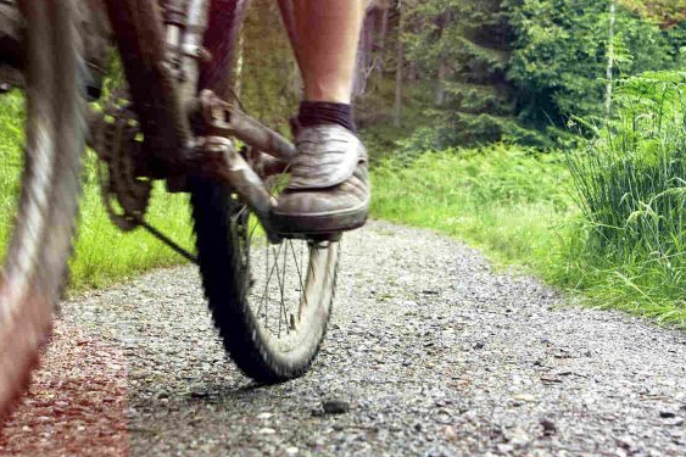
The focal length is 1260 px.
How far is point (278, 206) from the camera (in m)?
1.74
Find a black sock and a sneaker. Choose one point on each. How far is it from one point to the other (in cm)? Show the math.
Black sock: at (327, 115), depth ~ 180.9 cm
Sneaker: at (324, 184), depth ~ 175.0 cm
Gap across the image ~ 10.0 cm
Depth gap = 180.9 - 175.0 = 5.9 cm
Total distance = sqrt(gap across the image**2 + depth gap**2) = sqrt(10.0**2 + 5.9**2) = 11.6 cm
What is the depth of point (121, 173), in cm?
164.5
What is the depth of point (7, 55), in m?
1.35
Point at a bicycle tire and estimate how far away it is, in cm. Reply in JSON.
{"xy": [234, 230], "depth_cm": 184.2}
